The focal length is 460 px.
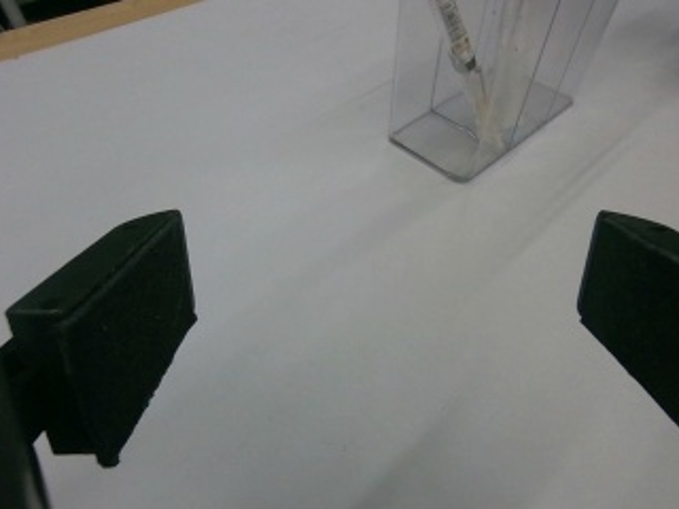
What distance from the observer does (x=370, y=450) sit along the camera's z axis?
16.2 centimetres

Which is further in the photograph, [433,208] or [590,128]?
[590,128]

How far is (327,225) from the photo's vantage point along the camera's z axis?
0.763ft

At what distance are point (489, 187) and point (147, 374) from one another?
21.4cm

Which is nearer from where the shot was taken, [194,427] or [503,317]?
[194,427]

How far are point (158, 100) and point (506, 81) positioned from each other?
221mm

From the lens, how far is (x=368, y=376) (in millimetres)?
180

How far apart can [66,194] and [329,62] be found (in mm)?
198

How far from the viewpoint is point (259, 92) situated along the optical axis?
31.5cm

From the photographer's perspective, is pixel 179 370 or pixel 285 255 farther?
pixel 285 255

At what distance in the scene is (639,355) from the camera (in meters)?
0.08

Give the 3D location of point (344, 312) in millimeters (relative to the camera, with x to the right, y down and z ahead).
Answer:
(2, 25, 199)

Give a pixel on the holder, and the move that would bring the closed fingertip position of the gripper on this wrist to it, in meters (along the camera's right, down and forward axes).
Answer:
(486, 85), offset (0.054, -0.080, 0.098)

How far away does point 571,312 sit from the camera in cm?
19.7

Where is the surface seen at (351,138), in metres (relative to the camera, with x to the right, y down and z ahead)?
(0.007, -0.070, 0.279)

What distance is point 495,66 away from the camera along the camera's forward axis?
200 mm

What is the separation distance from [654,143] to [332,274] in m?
0.22

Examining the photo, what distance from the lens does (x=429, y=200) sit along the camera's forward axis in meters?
0.24
